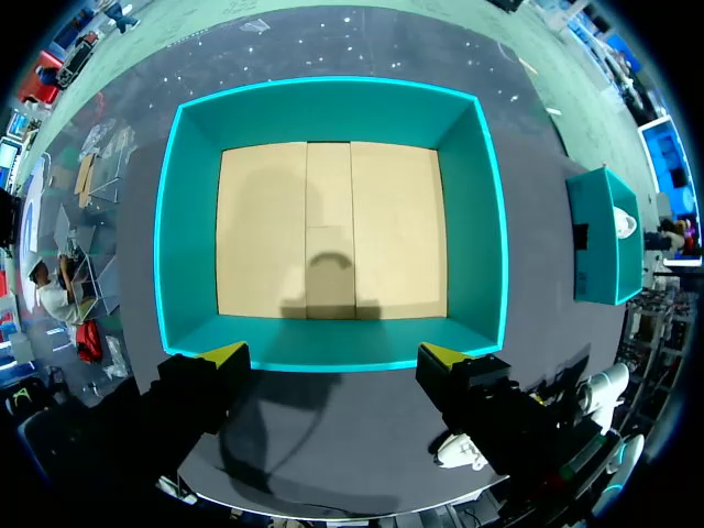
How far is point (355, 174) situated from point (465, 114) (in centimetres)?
18.1

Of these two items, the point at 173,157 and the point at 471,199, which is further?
the point at 471,199

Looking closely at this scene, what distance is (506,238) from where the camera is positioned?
20.0cm

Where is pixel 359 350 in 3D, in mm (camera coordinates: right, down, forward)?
(15, 88, 224)

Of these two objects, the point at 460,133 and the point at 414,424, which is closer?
the point at 460,133

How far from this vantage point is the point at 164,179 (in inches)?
7.32

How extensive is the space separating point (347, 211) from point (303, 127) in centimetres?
13.8

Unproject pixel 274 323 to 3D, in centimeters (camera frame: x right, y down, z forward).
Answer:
(-9.4, 8.2, 29.7)

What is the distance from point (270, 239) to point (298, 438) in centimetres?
35.6

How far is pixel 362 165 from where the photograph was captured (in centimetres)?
32.4

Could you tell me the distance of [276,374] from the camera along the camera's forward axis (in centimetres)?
33.0

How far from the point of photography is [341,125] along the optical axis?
28.2 centimetres

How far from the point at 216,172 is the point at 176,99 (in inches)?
10.77

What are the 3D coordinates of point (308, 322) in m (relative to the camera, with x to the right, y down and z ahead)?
(-0.049, 0.081, 0.309)

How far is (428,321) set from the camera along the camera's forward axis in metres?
0.305

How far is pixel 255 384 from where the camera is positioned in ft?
1.078

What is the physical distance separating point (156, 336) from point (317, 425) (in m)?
0.341

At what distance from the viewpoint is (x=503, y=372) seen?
0.061 m

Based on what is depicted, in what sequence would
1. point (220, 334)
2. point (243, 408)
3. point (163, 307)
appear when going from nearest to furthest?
point (163, 307), point (220, 334), point (243, 408)

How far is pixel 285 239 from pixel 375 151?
0.620 ft

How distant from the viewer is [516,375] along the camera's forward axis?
0.347 meters

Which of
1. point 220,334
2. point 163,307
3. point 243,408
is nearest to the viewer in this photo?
point 163,307

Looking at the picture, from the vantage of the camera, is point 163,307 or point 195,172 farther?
point 195,172
